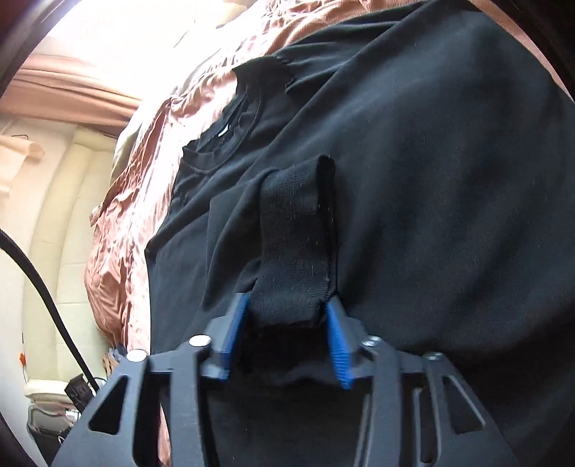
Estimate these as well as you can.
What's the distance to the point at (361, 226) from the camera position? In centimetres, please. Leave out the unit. 10.1
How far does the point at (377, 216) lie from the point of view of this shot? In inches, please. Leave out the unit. 3.8
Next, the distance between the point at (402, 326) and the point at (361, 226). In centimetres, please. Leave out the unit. 4.9
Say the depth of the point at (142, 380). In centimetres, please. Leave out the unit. 5.1
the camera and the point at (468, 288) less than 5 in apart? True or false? True
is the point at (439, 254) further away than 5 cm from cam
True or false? True
